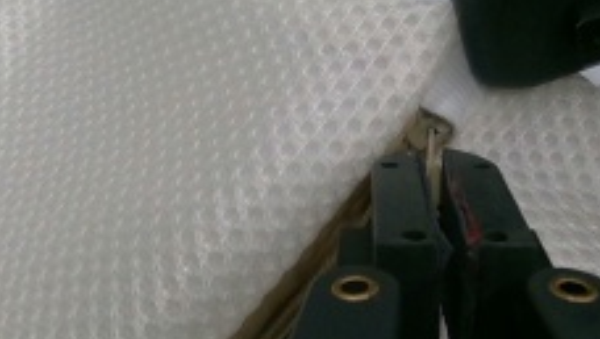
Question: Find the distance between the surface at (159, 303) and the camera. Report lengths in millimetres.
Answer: around 111 mm

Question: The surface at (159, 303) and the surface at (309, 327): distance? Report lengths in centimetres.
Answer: around 5.6 cm

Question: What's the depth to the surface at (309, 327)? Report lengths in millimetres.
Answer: around 63 mm

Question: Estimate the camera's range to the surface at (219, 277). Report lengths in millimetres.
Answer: around 112 mm

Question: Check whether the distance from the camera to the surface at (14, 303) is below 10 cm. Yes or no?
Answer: no

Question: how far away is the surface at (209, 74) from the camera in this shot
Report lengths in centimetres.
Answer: around 15.1 cm

